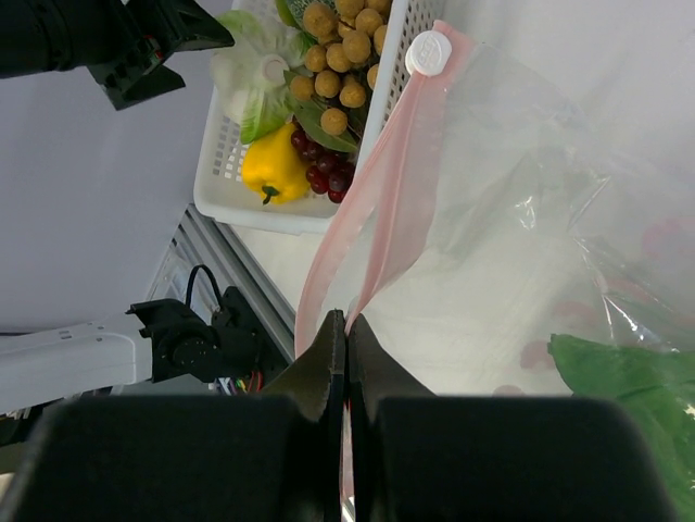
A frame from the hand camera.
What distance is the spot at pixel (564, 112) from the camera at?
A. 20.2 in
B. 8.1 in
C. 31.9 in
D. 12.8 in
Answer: D
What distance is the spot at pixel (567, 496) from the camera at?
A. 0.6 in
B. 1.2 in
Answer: B
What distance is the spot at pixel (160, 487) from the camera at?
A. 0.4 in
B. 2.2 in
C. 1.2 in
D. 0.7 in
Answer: C
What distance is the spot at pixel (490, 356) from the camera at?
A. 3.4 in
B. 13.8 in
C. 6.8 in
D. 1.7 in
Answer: B
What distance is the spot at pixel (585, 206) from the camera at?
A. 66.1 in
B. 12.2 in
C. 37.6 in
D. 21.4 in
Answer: B
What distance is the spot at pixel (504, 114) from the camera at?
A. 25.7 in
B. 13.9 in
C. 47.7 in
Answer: B
